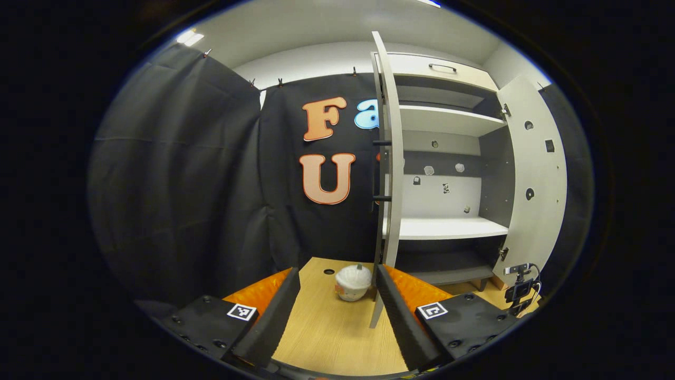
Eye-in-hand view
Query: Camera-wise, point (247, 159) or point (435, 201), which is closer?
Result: point (435, 201)
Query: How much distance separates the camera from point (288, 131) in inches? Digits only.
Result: 43.9
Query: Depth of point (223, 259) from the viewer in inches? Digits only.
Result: 29.8
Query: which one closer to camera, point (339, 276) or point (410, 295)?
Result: point (410, 295)
